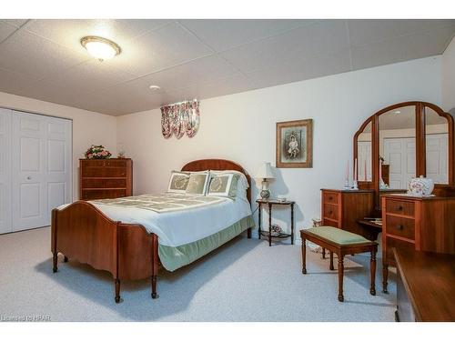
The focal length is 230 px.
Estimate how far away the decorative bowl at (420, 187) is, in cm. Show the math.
Endpoints: (408, 186), (434, 186)
Physical size: about 22.4 cm
Size in the image = 434 - 408 = 26 px
Distance = focal length * physical size / size in the image = 230 * 22.4 / 26 = 198.2 cm
